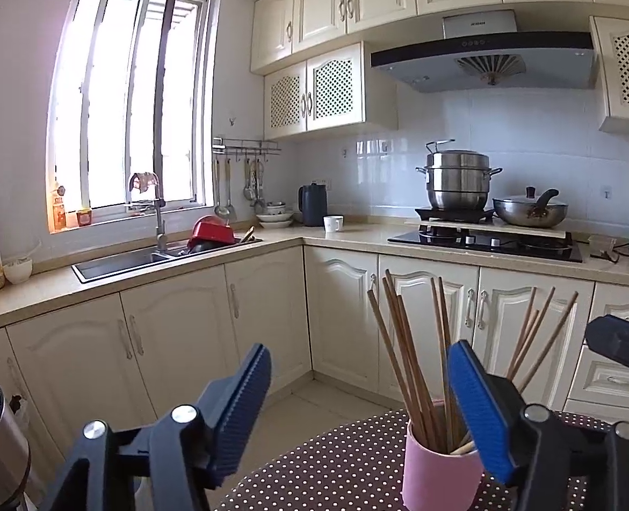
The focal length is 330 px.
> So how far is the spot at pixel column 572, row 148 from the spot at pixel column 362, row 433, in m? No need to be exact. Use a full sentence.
The estimated distance from the spot at pixel column 362, row 433 to the spot at pixel column 572, row 148 is 1.44 meters.
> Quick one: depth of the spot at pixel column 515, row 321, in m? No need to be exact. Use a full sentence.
The distance from the camera to the spot at pixel column 515, row 321 is 0.91 meters.
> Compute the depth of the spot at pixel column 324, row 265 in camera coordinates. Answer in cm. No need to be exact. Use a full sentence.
Seen from the camera, the spot at pixel column 324, row 265 lies at a depth of 143 centimeters.
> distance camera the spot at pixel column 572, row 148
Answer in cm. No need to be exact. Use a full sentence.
The distance between the lens and the spot at pixel column 572, row 148 is 106 centimeters.
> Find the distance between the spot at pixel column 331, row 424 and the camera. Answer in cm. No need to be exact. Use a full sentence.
The spot at pixel column 331, row 424 is at a depth of 128 centimeters.
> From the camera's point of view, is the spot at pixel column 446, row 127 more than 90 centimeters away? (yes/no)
Yes.
